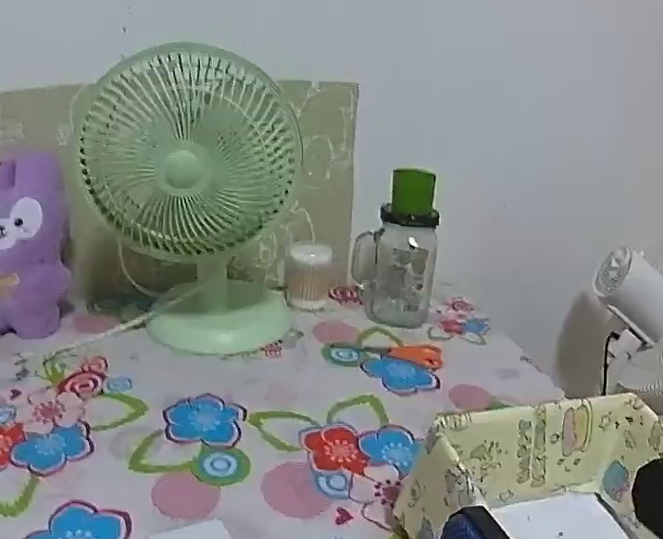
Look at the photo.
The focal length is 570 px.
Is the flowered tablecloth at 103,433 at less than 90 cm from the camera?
Yes.
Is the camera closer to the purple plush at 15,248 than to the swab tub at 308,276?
Yes.
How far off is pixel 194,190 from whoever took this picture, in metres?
0.495 m.
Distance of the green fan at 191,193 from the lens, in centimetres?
Roughly 49.5 cm.
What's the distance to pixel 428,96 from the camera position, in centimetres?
Looks like 76.8 cm.
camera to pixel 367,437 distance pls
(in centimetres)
It's roughly 48.7 cm from the lens.
